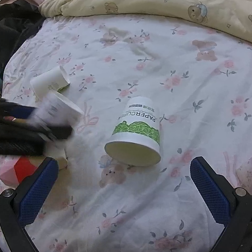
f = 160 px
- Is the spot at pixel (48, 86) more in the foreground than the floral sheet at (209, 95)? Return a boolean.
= false
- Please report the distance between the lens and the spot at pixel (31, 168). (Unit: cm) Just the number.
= 26.1
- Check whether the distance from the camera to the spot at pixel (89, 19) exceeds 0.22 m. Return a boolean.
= true
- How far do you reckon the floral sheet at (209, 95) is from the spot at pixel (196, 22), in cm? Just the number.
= 19.7
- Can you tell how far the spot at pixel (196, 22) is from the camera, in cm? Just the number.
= 28.5
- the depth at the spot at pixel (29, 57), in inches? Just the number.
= 20.2
